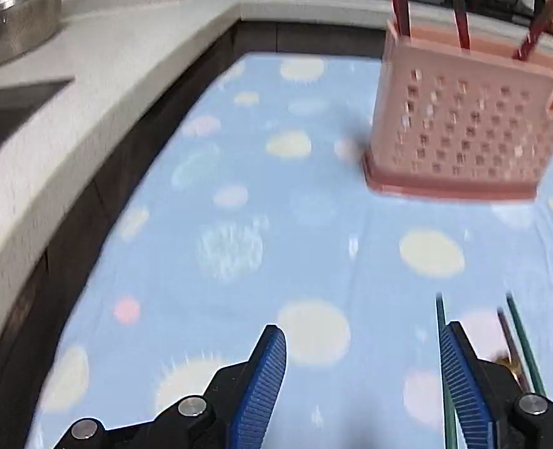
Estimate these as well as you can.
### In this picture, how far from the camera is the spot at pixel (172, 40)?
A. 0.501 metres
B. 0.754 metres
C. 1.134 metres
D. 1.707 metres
A

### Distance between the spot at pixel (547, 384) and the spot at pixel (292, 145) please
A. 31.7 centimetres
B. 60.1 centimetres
A

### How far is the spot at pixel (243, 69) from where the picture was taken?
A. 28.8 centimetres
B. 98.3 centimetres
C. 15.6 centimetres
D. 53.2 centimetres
D

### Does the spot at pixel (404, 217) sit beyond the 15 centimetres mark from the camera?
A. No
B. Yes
B

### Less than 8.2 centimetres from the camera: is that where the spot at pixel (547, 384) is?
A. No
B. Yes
A

